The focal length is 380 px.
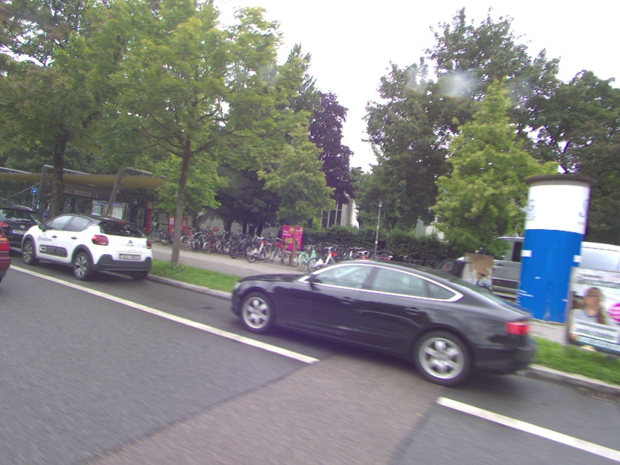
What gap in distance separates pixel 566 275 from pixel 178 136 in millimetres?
10958

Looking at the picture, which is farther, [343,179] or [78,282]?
[343,179]

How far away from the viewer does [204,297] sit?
28.0 ft

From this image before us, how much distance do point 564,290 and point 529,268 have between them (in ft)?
3.07

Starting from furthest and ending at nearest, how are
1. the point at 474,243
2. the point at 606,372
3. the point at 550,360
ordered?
the point at 474,243
the point at 550,360
the point at 606,372

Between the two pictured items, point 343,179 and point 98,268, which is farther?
point 343,179

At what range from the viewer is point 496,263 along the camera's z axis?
14.8 meters

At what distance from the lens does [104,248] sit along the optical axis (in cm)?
846

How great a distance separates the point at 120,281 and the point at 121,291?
1.64 meters

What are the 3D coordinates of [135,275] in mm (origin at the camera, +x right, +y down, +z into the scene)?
(-4545, 1072, 9685)

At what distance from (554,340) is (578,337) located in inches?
93.5

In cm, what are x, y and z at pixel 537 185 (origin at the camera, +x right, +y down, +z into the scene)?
(626, -124, 1094)

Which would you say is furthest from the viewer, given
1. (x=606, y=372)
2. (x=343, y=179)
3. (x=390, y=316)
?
(x=343, y=179)

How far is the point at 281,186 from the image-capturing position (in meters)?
16.4

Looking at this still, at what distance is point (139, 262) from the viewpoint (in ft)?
29.8

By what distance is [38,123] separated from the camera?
13013 mm

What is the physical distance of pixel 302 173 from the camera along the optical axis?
1578 centimetres

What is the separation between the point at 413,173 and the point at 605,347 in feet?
52.6

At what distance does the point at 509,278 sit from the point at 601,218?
9.80 m

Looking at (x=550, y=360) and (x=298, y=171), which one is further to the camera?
(x=298, y=171)

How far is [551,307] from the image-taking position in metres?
10.3

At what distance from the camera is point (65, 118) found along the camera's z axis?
13.5m

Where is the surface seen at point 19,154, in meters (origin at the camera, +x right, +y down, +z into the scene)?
(-32.83, -8.48, 41.82)
